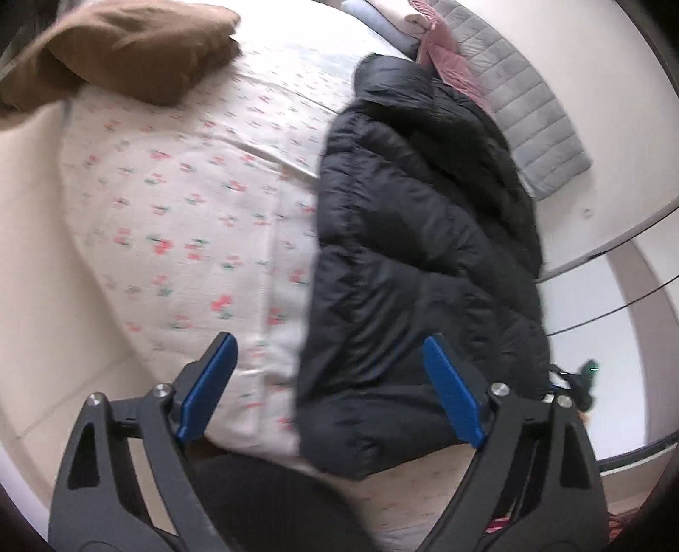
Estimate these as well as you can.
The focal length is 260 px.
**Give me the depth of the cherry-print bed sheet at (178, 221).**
18.6cm

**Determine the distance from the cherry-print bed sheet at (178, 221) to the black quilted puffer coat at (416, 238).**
22.1cm

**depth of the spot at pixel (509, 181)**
41.9cm

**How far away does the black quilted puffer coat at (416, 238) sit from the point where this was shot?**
25.3cm

